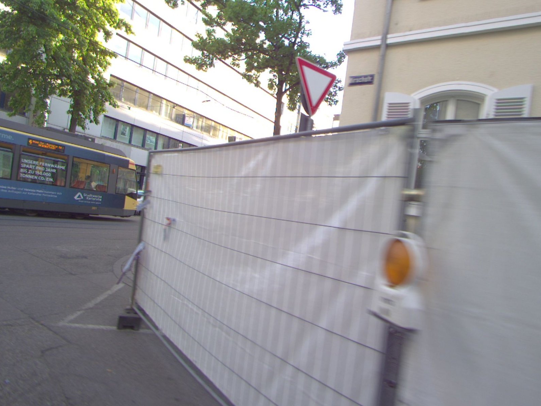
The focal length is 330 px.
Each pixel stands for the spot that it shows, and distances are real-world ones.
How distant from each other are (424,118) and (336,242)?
0.68 m

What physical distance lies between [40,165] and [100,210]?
2883 millimetres

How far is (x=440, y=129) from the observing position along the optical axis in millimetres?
1192

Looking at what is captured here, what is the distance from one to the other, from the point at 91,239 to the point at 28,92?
12746 millimetres

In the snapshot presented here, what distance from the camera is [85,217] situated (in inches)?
601

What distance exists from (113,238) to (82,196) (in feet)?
15.4

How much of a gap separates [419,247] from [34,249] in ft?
28.1

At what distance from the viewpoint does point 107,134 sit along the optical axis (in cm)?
2731

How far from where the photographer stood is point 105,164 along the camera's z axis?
15.4 meters

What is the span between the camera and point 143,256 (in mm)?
8707

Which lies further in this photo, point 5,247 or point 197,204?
point 5,247

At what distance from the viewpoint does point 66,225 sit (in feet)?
42.8

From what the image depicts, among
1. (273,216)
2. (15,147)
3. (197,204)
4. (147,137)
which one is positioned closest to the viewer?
(273,216)

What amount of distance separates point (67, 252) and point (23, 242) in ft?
4.53

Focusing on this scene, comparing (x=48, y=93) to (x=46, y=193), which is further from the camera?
(x=48, y=93)

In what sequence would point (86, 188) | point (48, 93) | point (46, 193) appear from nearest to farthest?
1. point (46, 193)
2. point (86, 188)
3. point (48, 93)

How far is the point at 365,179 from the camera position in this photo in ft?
5.29

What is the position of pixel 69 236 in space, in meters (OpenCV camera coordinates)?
(-5.99, 0.97, 10.34)

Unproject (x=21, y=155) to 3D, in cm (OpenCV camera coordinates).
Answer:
(-906, -165, 1283)

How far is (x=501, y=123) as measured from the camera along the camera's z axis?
1.12 metres

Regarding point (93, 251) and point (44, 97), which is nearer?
point (93, 251)

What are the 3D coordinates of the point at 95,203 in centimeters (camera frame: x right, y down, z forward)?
(-764, 5, 1515)

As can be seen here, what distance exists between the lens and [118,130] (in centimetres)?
2775
